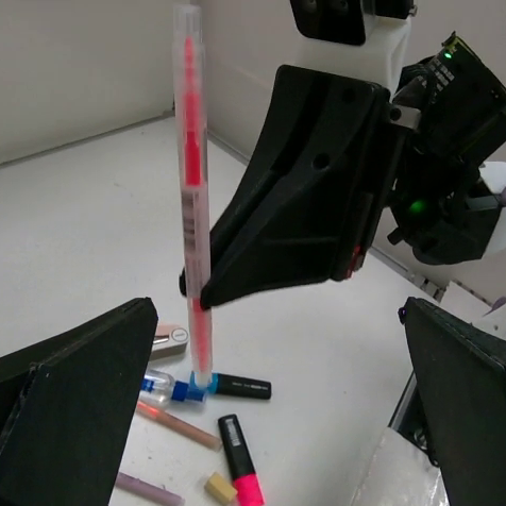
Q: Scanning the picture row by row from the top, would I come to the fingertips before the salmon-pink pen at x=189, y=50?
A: no
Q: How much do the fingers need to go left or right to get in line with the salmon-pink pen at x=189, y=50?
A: 2.4 cm to the left
